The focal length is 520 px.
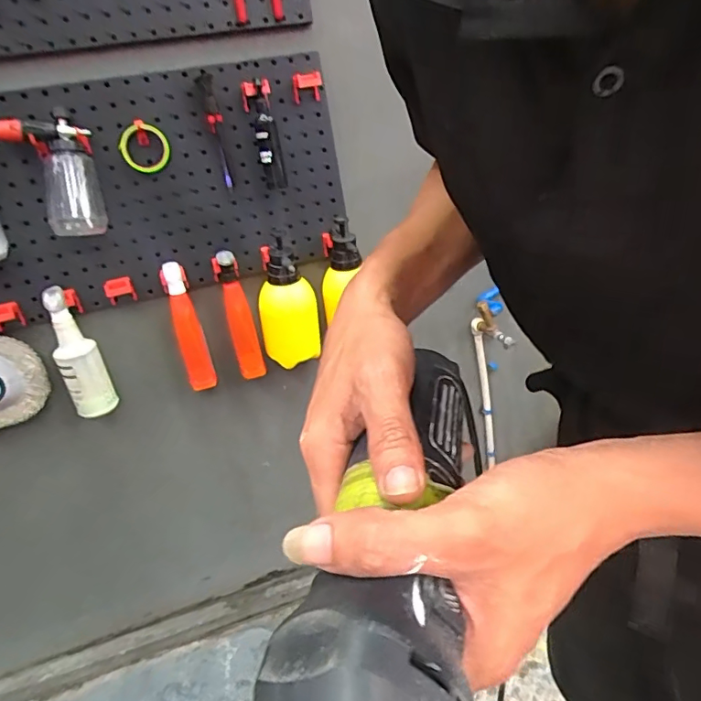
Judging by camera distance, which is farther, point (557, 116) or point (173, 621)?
point (173, 621)

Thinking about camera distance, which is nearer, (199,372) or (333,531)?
(333,531)

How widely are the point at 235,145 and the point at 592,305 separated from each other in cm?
101.0

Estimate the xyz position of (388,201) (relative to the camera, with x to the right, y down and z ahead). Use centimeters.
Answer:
(8.5, -33.2, 116.4)

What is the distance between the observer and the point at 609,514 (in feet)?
0.690

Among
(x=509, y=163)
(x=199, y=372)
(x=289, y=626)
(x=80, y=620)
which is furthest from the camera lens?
(x=80, y=620)

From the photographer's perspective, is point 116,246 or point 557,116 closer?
point 557,116

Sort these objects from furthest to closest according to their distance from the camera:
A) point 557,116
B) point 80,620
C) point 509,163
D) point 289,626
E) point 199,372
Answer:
1. point 80,620
2. point 199,372
3. point 509,163
4. point 557,116
5. point 289,626

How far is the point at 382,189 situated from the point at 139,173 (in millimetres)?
508

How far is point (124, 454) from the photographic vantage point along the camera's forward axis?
1297mm

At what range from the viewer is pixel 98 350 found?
1.095 m

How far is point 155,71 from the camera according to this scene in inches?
39.96

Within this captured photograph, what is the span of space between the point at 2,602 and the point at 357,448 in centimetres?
134.8

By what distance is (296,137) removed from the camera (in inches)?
44.92

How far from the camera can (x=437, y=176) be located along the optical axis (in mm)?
425

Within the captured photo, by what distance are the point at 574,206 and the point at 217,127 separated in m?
1.006

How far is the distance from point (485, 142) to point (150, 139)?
0.952 metres

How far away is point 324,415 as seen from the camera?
0.926ft

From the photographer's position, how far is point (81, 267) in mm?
1087

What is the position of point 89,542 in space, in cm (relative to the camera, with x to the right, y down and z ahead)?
(-65.0, 47.7, 130.0)

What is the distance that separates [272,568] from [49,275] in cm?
94.1

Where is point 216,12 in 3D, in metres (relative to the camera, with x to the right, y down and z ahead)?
(-0.262, -0.660, 1.020)

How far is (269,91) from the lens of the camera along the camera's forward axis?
1.061 m
